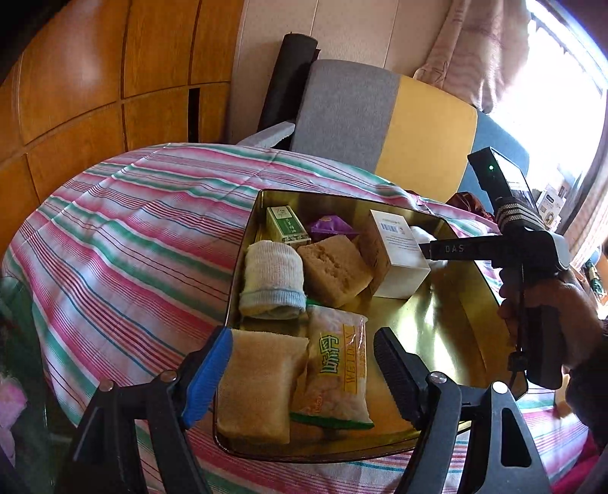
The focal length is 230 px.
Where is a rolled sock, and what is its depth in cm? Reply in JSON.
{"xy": [272, 281], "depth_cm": 18.9}
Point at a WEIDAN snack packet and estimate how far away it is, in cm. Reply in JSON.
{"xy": [334, 364], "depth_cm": 15.2}
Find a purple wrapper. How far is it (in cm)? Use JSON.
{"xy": [328, 225], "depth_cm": 26.2}
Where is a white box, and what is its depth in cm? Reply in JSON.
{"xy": [397, 254], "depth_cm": 22.2}
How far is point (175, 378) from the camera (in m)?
0.068
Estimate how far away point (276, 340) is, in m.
0.144
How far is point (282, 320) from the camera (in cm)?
20.4
